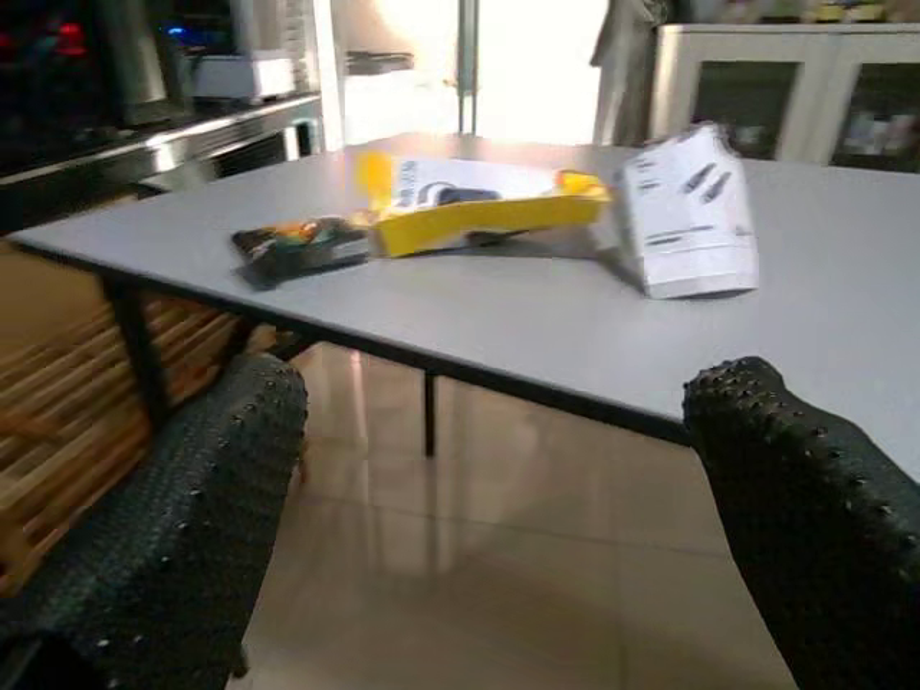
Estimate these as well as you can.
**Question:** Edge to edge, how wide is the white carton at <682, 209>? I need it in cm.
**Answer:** The white carton at <682, 209>: about 8.9 centimeters.

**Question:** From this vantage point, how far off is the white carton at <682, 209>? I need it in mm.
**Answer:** It's roughly 395 millimeters from the lens.

